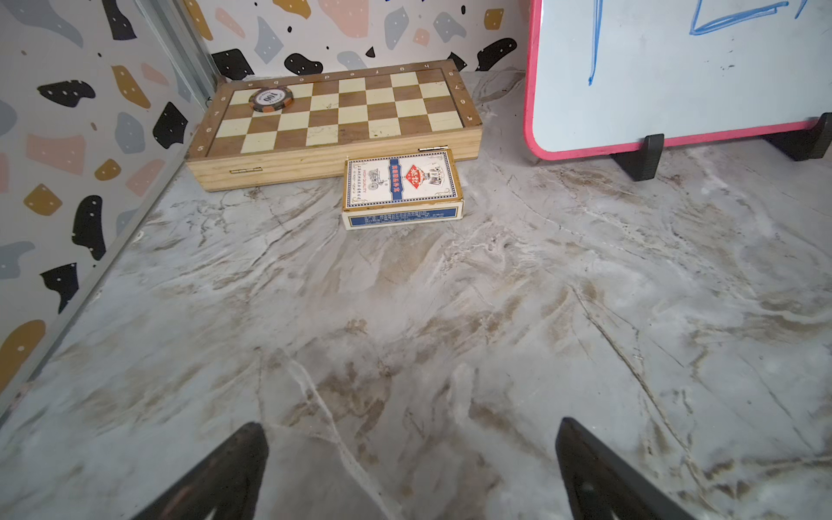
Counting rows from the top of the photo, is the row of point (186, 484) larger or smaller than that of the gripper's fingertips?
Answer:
Larger
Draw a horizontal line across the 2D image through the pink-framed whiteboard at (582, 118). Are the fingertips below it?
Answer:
Yes
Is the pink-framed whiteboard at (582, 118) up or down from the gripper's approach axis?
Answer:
Up
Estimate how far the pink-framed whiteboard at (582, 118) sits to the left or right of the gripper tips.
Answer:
Right 12.6 cm
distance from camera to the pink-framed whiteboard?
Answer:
~21.5 cm
